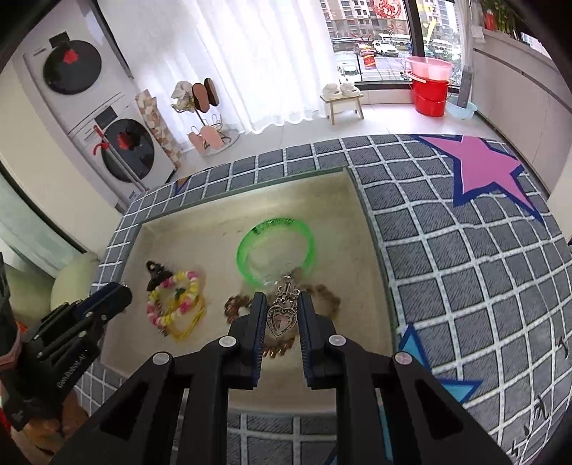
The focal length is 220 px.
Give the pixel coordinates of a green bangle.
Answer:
[275,250]

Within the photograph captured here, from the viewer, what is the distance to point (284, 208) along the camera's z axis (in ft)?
0.778

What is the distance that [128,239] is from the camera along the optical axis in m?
0.323

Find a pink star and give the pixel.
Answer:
[483, 168]

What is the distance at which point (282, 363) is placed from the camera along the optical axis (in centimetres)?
14.9

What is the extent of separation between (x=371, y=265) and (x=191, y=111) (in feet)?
5.995

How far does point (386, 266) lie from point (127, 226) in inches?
16.80

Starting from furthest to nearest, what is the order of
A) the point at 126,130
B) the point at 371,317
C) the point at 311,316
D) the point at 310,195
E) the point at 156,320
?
the point at 126,130 > the point at 310,195 > the point at 156,320 > the point at 371,317 > the point at 311,316

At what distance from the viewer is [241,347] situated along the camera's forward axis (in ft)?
0.249

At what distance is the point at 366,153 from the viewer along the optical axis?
25.9cm

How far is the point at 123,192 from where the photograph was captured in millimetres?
1157

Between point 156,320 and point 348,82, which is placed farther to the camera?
point 348,82

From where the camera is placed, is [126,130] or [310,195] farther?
[126,130]

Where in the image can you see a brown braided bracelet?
(329, 297)

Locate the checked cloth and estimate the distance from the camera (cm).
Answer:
[465, 268], 14.2 cm

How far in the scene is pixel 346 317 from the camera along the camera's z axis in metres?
0.158

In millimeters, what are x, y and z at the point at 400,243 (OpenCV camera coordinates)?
(109, -1, 179)

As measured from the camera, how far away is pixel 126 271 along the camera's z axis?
0.238 meters

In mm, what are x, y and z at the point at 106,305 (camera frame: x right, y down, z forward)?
(-144, 51, 135)

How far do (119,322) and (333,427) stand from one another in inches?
10.09

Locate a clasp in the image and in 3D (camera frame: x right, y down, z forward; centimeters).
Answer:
(282,320), at (0.2, 4.4, 12.1)

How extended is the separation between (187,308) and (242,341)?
131 mm
